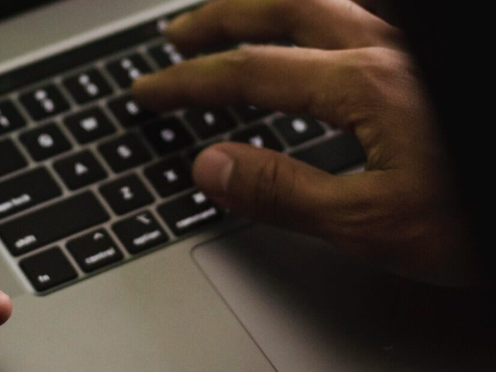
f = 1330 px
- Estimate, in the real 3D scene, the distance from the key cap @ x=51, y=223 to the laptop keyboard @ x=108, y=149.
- approx. 4 cm
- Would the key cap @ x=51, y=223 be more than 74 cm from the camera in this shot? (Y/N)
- N
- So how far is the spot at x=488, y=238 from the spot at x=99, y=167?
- approx. 22 cm
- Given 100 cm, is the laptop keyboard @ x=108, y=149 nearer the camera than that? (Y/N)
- Y
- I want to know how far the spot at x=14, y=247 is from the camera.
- approx. 50 cm
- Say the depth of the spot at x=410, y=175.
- approx. 49 cm
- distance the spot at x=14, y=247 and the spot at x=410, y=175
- approx. 15 cm
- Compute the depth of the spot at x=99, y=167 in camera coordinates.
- approx. 53 cm
